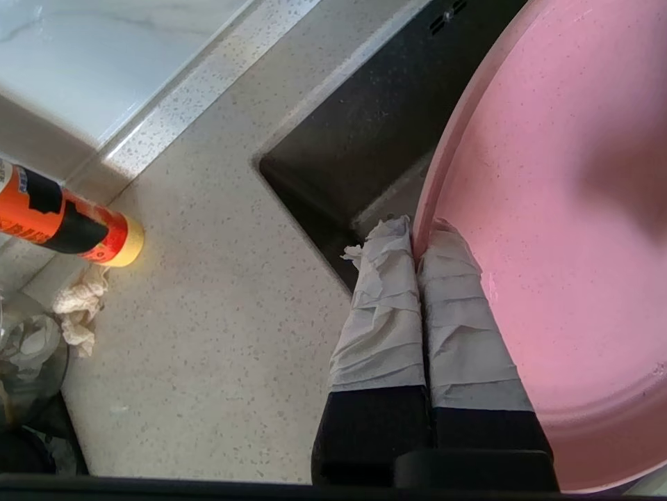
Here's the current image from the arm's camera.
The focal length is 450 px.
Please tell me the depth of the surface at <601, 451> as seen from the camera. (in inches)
6.5 inches

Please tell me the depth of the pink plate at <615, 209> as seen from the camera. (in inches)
6.5 inches

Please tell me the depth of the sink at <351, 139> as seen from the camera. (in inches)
21.8 inches

